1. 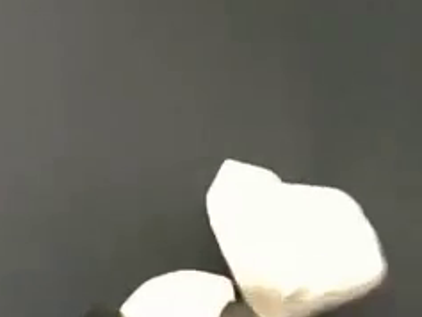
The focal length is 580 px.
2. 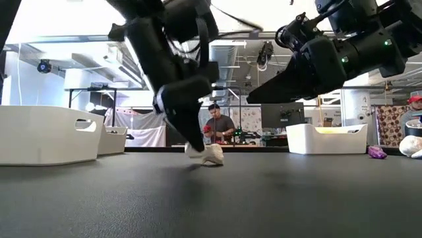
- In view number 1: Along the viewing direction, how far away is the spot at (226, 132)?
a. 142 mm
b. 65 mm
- a
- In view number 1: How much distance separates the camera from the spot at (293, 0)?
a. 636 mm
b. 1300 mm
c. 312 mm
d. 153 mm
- d
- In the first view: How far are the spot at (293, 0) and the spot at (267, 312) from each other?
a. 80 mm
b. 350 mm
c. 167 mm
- a
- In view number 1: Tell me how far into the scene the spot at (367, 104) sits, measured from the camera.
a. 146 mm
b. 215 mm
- a
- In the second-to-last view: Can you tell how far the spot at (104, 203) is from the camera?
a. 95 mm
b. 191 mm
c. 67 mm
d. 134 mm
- d
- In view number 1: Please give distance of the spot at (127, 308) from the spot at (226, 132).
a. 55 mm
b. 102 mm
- a
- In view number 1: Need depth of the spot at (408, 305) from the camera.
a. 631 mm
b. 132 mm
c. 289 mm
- b
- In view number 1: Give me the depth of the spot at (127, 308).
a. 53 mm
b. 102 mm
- b
